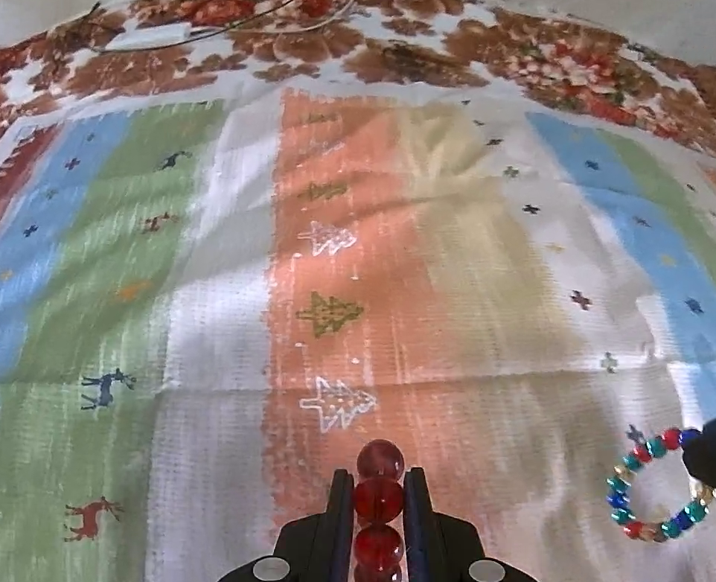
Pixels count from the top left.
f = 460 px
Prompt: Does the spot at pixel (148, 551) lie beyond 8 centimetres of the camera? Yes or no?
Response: Yes.

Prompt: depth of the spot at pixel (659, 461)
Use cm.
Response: Around 23.6 centimetres.

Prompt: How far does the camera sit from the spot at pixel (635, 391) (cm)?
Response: Around 27.0 centimetres.

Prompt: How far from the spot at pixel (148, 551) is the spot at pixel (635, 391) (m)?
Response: Around 0.318 metres.

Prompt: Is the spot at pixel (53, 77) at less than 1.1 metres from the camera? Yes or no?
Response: Yes.

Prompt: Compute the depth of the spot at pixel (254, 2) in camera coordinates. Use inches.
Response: Around 27.3 inches.

